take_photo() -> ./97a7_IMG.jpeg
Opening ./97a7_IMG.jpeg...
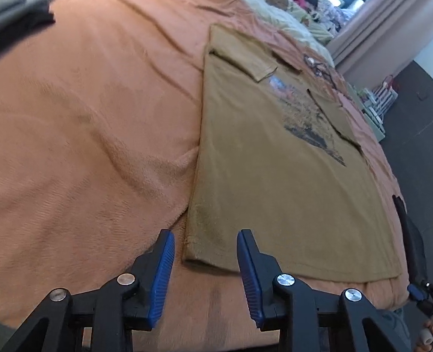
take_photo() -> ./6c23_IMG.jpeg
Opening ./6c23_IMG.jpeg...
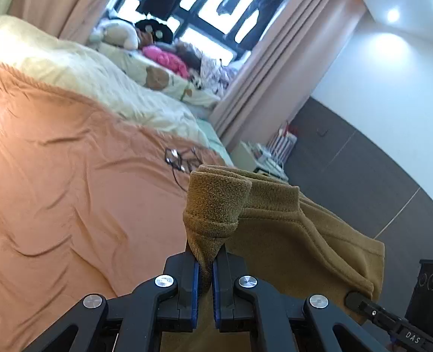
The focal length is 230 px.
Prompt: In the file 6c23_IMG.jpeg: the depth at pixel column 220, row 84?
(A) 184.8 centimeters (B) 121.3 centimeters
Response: (A)

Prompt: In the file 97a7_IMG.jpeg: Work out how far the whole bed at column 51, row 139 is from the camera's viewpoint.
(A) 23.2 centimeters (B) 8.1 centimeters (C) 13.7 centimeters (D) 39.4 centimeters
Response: (C)

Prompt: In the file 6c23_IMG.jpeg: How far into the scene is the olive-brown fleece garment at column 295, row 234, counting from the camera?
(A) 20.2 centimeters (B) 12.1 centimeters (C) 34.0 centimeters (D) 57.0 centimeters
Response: (B)

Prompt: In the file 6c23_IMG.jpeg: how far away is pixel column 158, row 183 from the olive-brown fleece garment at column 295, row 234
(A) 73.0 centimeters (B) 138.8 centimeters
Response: (A)

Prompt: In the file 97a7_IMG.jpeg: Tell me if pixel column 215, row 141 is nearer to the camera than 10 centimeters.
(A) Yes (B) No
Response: (B)

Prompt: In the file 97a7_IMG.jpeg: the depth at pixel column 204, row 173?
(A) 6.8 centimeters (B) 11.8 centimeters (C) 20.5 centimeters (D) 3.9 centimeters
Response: (C)

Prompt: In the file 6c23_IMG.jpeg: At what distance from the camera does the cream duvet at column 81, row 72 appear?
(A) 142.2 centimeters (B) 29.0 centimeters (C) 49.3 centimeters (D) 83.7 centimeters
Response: (D)

